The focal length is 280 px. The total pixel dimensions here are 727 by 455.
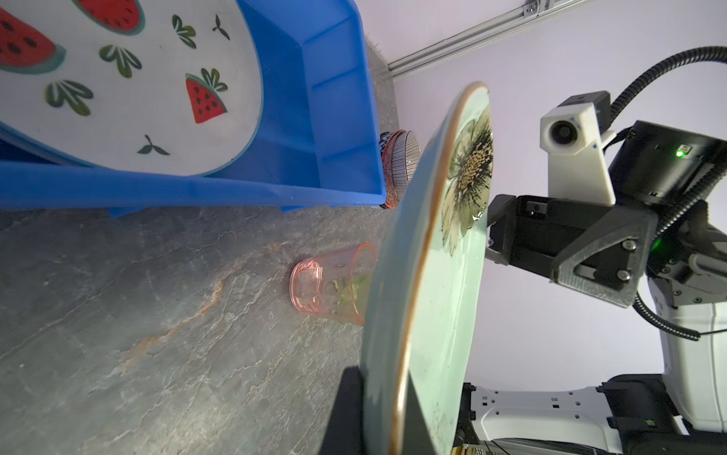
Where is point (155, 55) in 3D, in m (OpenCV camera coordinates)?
(-0.141, -0.110, 0.192)

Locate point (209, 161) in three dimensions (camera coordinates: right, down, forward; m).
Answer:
(-0.116, -0.047, 0.212)

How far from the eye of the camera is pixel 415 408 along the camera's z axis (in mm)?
70

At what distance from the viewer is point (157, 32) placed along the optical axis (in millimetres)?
195

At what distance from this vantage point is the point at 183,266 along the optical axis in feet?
0.745

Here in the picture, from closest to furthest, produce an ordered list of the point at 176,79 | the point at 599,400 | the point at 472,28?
the point at 176,79 → the point at 599,400 → the point at 472,28

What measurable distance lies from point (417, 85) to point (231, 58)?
67.5cm

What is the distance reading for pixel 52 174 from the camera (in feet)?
0.321

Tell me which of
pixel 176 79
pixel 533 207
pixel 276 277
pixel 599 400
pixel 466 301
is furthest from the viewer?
pixel 599 400

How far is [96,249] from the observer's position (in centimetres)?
18.2

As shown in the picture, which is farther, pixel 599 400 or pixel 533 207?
pixel 599 400

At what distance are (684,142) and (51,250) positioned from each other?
0.435 m

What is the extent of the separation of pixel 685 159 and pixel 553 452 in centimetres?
44.3

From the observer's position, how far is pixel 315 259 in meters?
0.330

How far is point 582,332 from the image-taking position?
651 millimetres

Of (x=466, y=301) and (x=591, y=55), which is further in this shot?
(x=591, y=55)

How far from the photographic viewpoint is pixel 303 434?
31.8 centimetres

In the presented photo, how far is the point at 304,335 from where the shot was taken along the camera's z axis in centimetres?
34.0

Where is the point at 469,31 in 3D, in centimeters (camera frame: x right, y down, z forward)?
(27.9, -48.2, 71.7)

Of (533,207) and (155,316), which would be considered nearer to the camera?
(155,316)

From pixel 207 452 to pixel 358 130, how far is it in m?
0.341

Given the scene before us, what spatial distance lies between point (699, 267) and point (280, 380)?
0.408 m

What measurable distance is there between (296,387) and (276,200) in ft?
0.745
